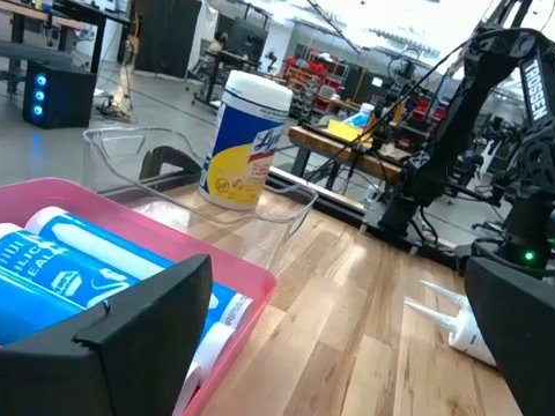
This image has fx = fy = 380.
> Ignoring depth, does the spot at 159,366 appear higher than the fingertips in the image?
No
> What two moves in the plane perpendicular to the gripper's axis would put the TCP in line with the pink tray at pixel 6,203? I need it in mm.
Left by 285 millimetres, then down by 51 millimetres
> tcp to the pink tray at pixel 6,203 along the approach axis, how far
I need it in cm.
21 centimetres
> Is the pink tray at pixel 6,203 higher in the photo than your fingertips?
Yes
